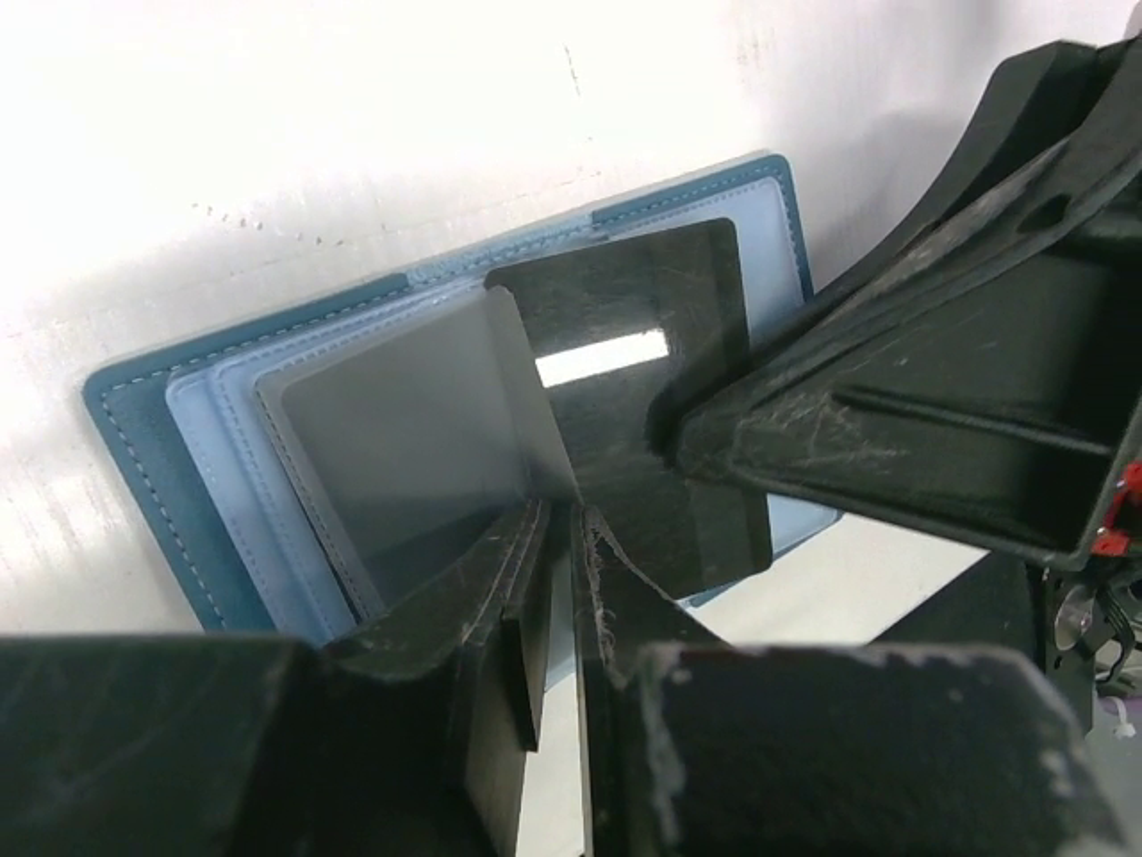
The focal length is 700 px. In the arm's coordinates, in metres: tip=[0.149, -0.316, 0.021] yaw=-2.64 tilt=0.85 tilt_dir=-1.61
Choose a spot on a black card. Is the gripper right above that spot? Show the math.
Black card: at (636, 320)
Where the gripper would land: (553, 508)
Offset right in the image ≈ 0.017 m
Offset up in the image ≈ 0.040 m
Image right, in the arm's axes = (cos(yaw), sin(yaw)) = (cos(-2.64), sin(-2.64)) = (-0.877, -0.481)
Image up, in the arm's axes = (-sin(yaw), cos(yaw)) = (0.481, -0.877)
Move = offset right × image right + offset up × image up = 0.017 × (-0.877, -0.481) + 0.040 × (0.481, -0.877) = (0.004, -0.043) m
Goal = tip + move = (0.149, -0.316) + (0.004, -0.043) = (0.153, -0.359) m
Distance to move = √(0.004² + (-0.043)²) = 0.043 m
Lined up (within 0.02 m)? 0.043 ≥ 0.02, so no
